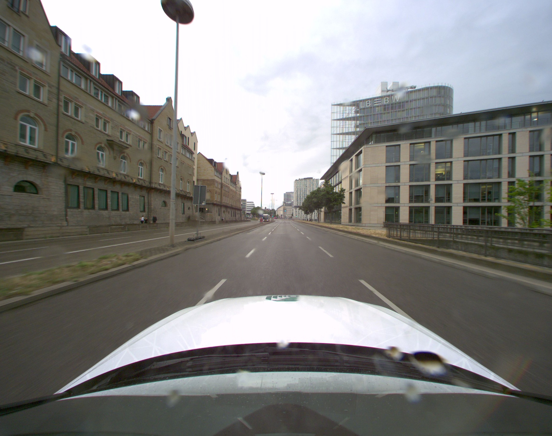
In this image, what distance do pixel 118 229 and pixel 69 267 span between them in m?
18.5

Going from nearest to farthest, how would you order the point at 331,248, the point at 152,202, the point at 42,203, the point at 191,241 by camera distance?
1. the point at 331,248
2. the point at 191,241
3. the point at 42,203
4. the point at 152,202

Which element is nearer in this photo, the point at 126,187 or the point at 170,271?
the point at 170,271

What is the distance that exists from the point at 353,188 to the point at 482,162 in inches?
795

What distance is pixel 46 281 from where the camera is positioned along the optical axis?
4.46 metres

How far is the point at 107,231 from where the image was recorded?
1954 centimetres

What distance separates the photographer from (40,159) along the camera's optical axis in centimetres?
1751

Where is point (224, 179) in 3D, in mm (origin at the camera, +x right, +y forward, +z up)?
(-18648, 70285, 12491)

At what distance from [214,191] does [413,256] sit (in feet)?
195

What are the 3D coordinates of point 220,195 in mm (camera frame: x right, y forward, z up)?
(-19280, 66835, 6781)

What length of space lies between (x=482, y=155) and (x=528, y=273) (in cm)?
3946

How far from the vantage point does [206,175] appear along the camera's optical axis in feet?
201

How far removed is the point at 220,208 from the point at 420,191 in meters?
53.6

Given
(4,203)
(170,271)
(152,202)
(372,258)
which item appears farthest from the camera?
(152,202)

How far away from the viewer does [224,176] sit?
6893 centimetres

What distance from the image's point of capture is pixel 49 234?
1475 centimetres

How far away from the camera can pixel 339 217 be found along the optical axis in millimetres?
57506

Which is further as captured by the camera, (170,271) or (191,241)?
(191,241)

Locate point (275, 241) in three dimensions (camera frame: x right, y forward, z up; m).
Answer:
(-0.30, 13.64, -1.61)

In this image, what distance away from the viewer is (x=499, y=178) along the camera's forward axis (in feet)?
103

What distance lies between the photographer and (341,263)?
685cm

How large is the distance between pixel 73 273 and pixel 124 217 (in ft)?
85.4
